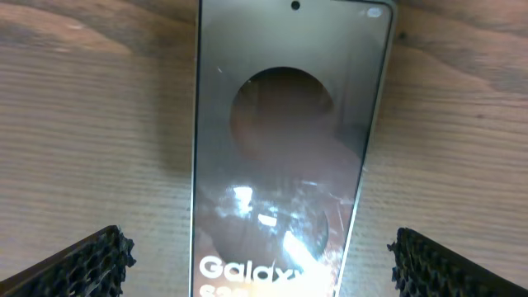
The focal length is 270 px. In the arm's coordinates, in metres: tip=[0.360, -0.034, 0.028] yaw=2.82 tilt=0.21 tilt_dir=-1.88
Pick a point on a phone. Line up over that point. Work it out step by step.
Phone: at (280, 148)
Going straight down, the gripper lands at: (264, 204)
Offset right in the image ≈ 0.007 m
Offset up in the image ≈ 0.027 m
Image right, in the arm's axes = (cos(yaw), sin(yaw)) = (cos(2.82), sin(2.82)) = (-0.949, 0.316)
Image up, in the arm's axes = (-sin(yaw), cos(yaw)) = (-0.316, -0.949)
Move = offset right × image right + offset up × image up = 0.007 × (-0.949, 0.316) + 0.027 × (-0.316, -0.949) = (-0.015, -0.023) m
Target = tip + move = (0.360, -0.034) + (-0.015, -0.023) = (0.345, -0.057) m
Length of the move = √((-0.015)² + (-0.023)²) = 0.027 m
Lined up before the move (within 0.02 m)? 0.027 ≥ 0.02, so no
